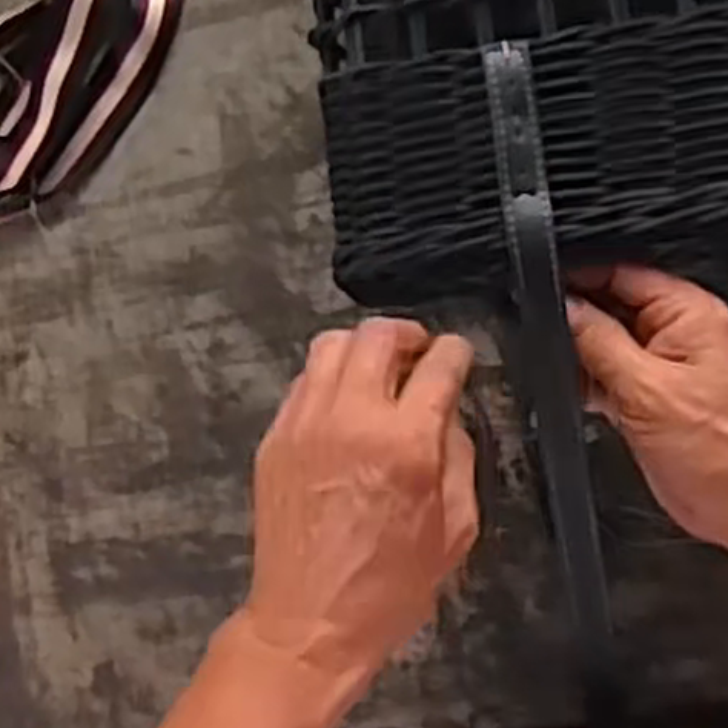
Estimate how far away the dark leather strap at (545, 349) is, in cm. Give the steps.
Edge pixels: (497, 43), (607, 727)
Actual size: about 30.5 cm
Apparent size = sqrt((607 - 497)^2 + (727 - 43)^2) = 693 px
Focal length: about 1180 px
Depth = focal length * actual size / apparent size = 1180 * 30.5 / 693 = 51.9 cm
